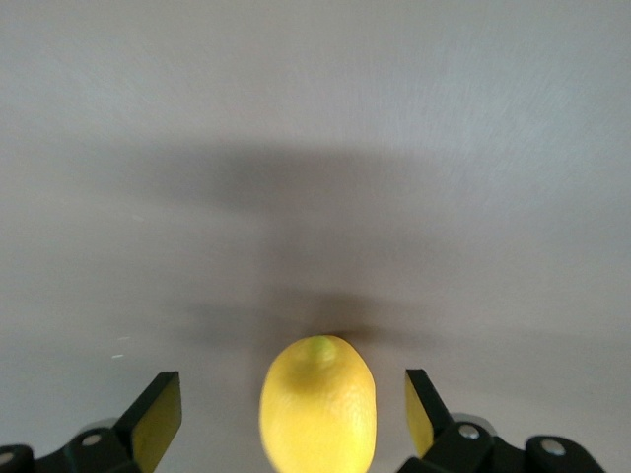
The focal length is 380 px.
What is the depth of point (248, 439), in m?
0.253
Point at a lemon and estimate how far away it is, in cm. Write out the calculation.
Pixel: (317, 404)
Edges: (259, 404), (376, 404)
Size in pixels = 376 − 259 = 117 px
Real size ≈ 5.9 cm
Depth = focal length × real size ÷ size in pixels = 380 × 5.9 ÷ 117 = 19.2 cm
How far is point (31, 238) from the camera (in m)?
0.246
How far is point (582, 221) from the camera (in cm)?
18.9
